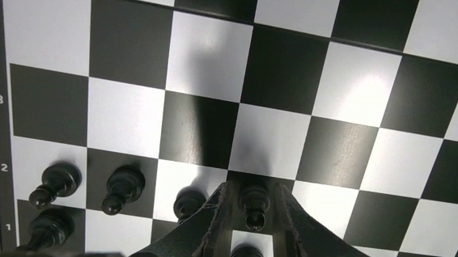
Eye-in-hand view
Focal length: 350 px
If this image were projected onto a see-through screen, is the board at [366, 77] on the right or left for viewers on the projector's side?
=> right
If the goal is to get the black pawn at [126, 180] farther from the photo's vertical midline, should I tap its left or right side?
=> right
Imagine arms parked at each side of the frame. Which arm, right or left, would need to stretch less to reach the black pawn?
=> left
